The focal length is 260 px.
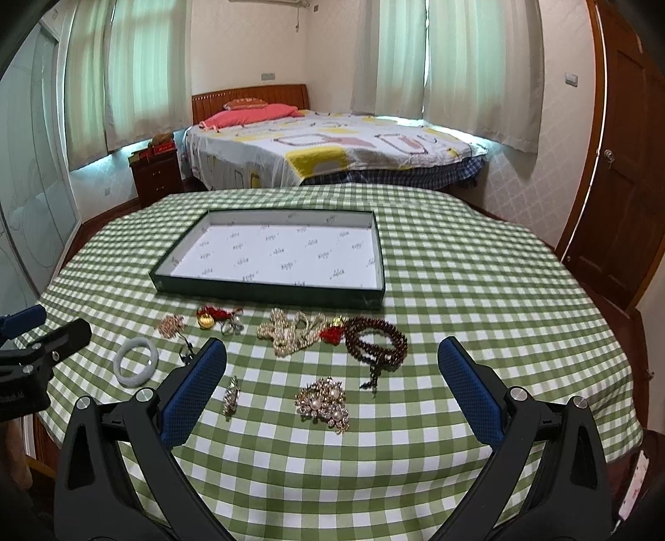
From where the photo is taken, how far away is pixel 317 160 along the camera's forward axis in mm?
741

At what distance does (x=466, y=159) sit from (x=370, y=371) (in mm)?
1495

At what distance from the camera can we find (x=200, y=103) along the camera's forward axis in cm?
187.6

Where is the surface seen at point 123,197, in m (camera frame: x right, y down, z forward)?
(-2.081, -0.698, 1.837)

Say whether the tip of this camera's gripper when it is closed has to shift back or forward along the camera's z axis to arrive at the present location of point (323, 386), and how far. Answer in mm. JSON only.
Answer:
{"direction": "forward", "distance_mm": 90}

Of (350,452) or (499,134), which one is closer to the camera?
(350,452)

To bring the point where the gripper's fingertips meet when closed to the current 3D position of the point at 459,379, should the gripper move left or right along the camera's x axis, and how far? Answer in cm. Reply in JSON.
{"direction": "right", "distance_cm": 4.9}

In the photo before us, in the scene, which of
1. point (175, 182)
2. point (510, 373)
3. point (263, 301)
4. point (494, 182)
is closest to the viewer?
point (510, 373)

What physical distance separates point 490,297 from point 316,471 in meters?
0.314

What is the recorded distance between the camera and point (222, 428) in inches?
7.16

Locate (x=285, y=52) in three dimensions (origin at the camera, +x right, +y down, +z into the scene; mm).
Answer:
(-540, -2475, 2124)

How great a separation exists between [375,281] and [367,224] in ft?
0.479

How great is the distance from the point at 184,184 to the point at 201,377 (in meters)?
2.600

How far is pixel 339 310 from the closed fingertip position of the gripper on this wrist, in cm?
17.8

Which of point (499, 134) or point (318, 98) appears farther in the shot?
point (318, 98)

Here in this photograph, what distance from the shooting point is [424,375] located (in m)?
0.231

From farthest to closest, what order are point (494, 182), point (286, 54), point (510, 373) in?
1. point (286, 54)
2. point (494, 182)
3. point (510, 373)

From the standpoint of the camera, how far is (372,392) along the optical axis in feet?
0.722

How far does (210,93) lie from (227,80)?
0.837ft

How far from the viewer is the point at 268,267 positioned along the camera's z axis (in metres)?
0.369

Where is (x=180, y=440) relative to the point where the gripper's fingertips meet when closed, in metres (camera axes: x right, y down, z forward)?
(-0.052, 0.021, -0.070)

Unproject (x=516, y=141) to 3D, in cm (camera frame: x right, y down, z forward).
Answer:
(113.1, -77.8, 113.1)

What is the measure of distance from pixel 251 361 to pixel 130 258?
367mm

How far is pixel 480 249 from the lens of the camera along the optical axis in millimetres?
421

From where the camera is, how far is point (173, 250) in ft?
1.180

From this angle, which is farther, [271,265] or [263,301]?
[271,265]

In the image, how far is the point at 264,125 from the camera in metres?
1.555
